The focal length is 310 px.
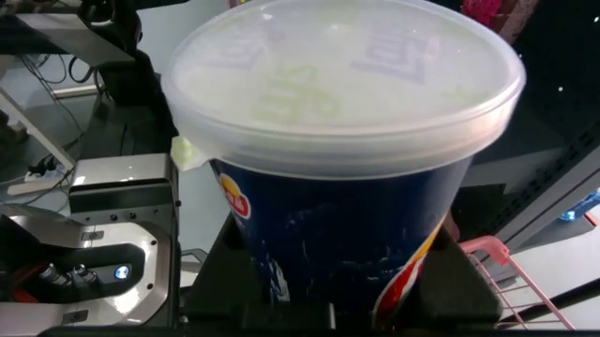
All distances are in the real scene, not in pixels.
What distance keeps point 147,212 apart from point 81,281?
11.0 centimetres

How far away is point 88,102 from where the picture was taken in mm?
1571

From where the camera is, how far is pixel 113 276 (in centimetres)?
37.6

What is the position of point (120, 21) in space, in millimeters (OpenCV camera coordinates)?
(-245, -200, 415)

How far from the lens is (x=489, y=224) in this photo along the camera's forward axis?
1.497 ft

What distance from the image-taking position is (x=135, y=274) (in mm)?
375

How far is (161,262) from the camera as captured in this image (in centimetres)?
38.1

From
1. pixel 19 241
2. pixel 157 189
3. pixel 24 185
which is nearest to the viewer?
pixel 19 241

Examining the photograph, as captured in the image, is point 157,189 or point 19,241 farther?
point 157,189

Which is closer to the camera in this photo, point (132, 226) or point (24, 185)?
point (132, 226)

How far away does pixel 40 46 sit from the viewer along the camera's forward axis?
432mm

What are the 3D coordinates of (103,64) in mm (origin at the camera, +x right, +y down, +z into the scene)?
(-286, -152, 443)

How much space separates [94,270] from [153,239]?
79 millimetres

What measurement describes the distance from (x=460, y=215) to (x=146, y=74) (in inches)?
21.55

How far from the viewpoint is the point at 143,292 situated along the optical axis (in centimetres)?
35.8

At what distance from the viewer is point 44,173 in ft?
4.57

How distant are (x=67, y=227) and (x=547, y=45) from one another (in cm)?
61.4

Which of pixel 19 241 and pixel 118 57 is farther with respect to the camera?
pixel 118 57

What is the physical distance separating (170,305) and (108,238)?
0.396 feet

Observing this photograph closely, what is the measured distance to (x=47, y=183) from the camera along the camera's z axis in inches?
53.59

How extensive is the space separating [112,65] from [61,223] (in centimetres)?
23.2

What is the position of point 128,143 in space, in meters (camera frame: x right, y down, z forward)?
(-0.261, -0.037, 0.466)

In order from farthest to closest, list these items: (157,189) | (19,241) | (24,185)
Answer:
(24,185) > (157,189) > (19,241)
